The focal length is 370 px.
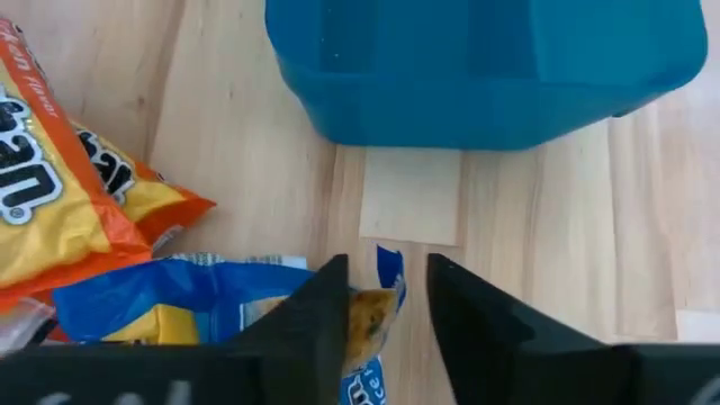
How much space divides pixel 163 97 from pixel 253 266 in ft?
0.34

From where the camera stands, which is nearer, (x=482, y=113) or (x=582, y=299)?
(x=482, y=113)

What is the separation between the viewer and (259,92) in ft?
0.56

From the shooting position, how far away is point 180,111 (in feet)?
0.55

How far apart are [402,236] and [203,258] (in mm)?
81

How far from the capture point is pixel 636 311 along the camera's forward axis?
0.16m

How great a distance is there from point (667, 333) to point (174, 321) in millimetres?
195

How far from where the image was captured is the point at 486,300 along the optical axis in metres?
0.07

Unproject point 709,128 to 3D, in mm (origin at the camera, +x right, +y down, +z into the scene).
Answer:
(172, -37, 176)

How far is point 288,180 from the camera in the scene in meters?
0.16

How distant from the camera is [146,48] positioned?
0.564 feet

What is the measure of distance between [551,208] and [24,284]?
0.20m

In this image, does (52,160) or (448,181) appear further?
(448,181)

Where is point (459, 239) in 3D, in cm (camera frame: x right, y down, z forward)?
(4.5, 1.5, 16.0)

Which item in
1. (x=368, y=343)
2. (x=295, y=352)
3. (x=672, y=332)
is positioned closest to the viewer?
(x=295, y=352)

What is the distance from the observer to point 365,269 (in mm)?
156

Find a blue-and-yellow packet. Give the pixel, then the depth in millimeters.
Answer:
(214,298), 111 millimeters

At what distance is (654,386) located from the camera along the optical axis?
0.04 meters
